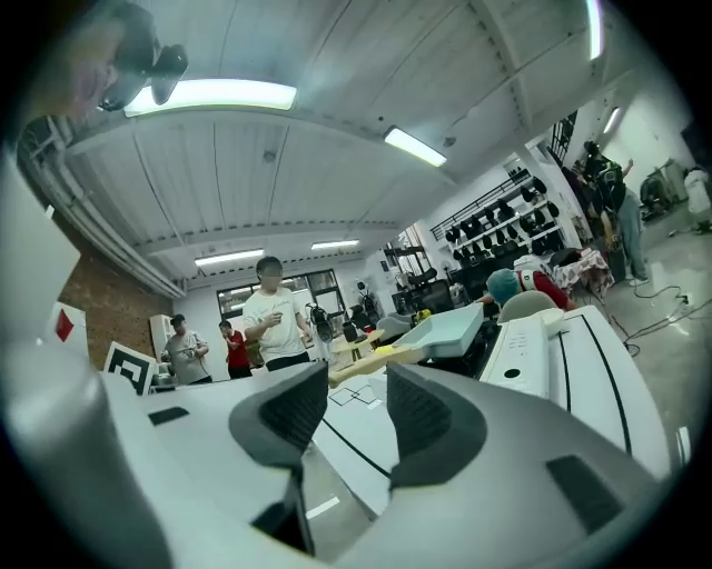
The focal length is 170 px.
Estimate the camera's range to point column 369, row 135. Answer in meters. Return JSON.
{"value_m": 1.57}
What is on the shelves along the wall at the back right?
Rows of dark objects are on the shelves.
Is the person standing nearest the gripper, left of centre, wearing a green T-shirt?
No, that person's T-shirt is white.
Does the camera see the spot at pixel column 454, row 329 at a greater distance than point column 418, row 349? Return JSON.
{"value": true}
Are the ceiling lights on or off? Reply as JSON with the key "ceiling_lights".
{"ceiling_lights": "on"}
Am I right that point column 224, row 263 is closer to the camera than point column 500, row 346, or not? Return JSON.
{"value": false}
